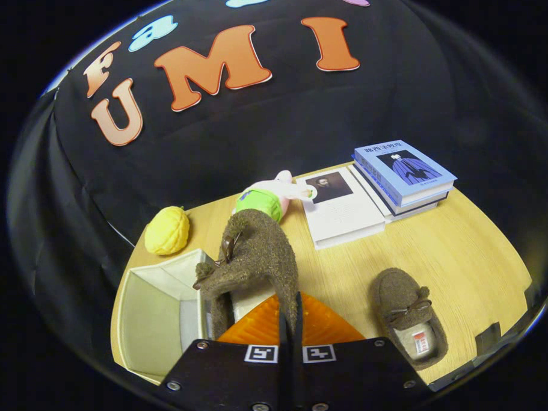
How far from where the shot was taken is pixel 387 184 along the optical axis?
1.211 feet

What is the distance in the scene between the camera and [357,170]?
54.3cm

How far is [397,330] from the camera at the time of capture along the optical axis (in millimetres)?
168

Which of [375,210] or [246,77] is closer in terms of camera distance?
[375,210]

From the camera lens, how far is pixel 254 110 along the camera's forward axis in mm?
600

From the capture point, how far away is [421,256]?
0.976ft

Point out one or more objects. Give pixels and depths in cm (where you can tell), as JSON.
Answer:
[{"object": "wooden table", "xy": [461, 251]}, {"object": "white book", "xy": [340, 209], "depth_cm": 43.5}, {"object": "open white storage box", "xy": [154, 309], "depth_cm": 29.5}, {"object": "yellow knitted ball", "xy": [168, 229], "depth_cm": 52.8}, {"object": "brown fuzzy shoe", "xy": [253, 257], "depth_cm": 14.2}]

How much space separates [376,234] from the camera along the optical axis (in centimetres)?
38.5

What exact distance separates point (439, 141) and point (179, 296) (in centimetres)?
113.6

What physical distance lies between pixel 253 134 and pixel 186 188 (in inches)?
15.60

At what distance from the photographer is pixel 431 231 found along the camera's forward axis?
332 millimetres

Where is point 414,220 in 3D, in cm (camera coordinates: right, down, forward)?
(32.5, 3.8, 37.3)

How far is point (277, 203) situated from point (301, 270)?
179mm

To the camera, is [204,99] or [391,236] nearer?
[391,236]

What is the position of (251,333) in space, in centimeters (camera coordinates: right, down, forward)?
(-1.3, 7.5, 8.2)

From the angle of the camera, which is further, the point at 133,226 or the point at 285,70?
the point at 133,226

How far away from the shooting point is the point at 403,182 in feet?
1.129

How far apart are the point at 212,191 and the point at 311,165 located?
432mm
